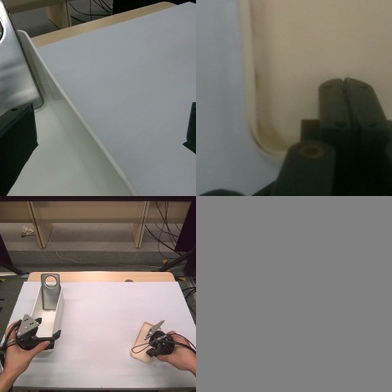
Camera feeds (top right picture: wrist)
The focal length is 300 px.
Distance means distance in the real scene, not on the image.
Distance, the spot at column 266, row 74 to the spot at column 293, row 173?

Approximately 6.5 centimeters.

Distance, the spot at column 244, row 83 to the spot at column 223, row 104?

Approximately 1.2 centimeters.

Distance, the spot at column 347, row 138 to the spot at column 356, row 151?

Approximately 0.4 centimeters.

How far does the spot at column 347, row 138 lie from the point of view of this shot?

Approximately 7.3 centimeters.

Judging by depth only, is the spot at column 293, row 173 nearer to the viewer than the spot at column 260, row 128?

Yes.

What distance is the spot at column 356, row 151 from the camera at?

Approximately 7.4 centimeters.

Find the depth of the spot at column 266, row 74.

Approximately 12.1 centimeters.

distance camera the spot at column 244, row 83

Approximately 12.2 centimeters.

